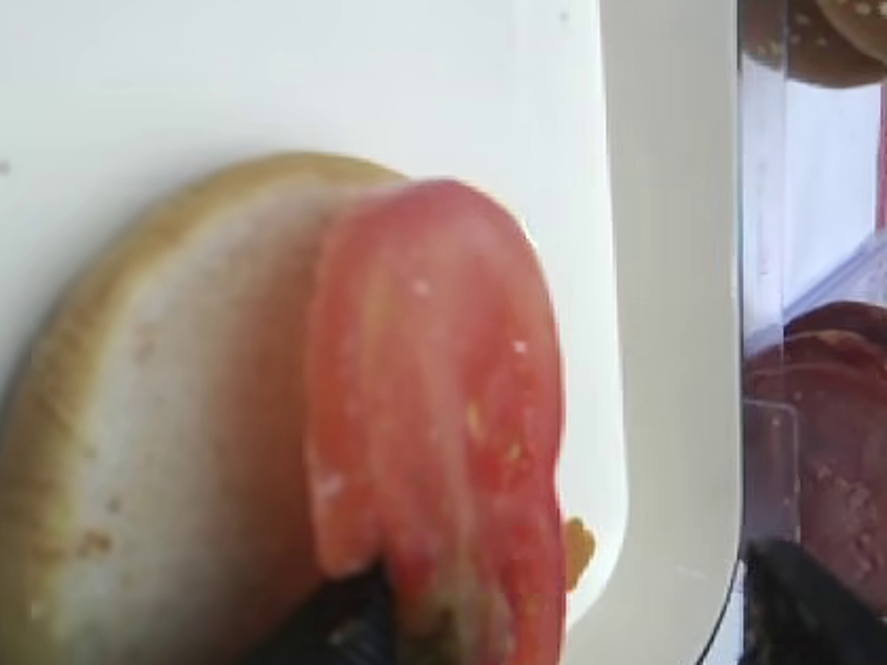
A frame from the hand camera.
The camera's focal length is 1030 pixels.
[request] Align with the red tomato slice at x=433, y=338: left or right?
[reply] Left.
